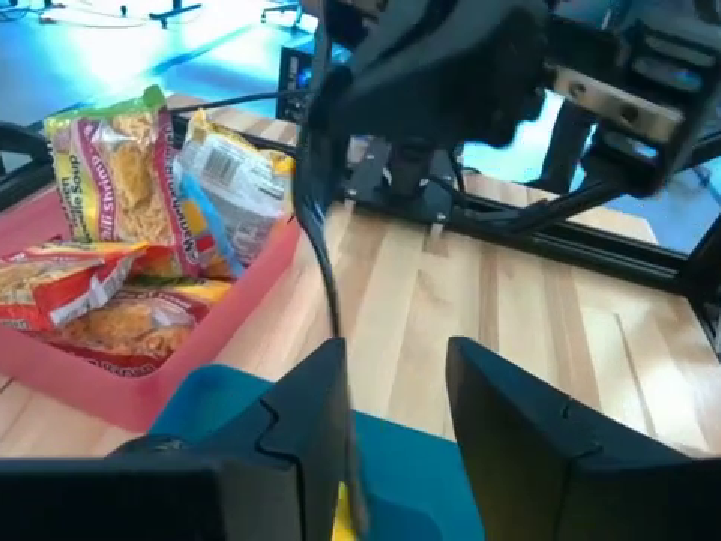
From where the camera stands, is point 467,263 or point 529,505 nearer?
point 529,505

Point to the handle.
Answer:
[323,239]

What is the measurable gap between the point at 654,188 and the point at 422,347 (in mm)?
280

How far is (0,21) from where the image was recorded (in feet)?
10.65

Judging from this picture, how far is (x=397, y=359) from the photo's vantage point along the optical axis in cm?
41.2

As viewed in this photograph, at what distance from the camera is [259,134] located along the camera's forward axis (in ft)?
2.26

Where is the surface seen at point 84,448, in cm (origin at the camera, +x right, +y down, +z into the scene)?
(-17.3, 11.2, 30.2)

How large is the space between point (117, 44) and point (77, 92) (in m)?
0.90

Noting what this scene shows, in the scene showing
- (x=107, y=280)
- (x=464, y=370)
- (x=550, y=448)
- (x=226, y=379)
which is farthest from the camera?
(x=107, y=280)

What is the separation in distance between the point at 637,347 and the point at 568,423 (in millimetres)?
491

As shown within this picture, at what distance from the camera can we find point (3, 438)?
29.7cm

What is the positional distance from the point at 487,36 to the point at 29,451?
33.7cm

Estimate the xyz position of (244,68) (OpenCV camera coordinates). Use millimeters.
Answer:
(-787, -1366, 3288)

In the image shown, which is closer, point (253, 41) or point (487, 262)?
point (487, 262)

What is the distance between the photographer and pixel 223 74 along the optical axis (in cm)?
313.6

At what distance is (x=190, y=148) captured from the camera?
1.462 feet

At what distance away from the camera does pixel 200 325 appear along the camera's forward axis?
0.32m

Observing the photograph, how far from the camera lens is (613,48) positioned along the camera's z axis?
165mm
